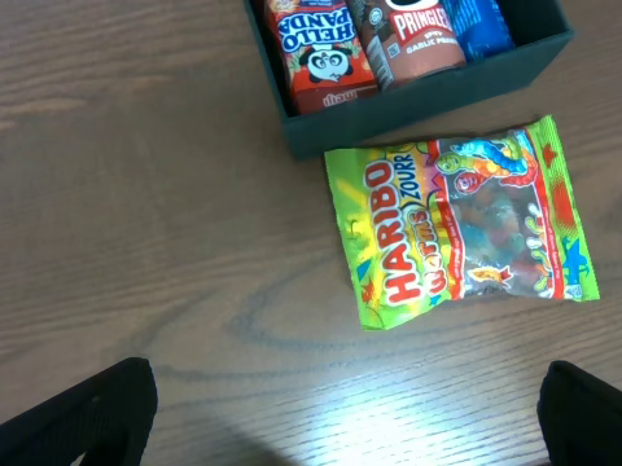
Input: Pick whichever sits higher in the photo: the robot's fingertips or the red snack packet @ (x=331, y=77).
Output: The red snack packet @ (x=331, y=77) is higher in the photo.
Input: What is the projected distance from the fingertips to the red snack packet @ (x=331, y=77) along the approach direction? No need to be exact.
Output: 24 centimeters or so.
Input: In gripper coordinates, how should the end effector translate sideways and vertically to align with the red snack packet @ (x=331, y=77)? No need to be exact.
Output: Go 1 centimeter to the left and 4 centimeters up.
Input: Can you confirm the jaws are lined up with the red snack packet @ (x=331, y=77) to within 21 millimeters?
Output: No
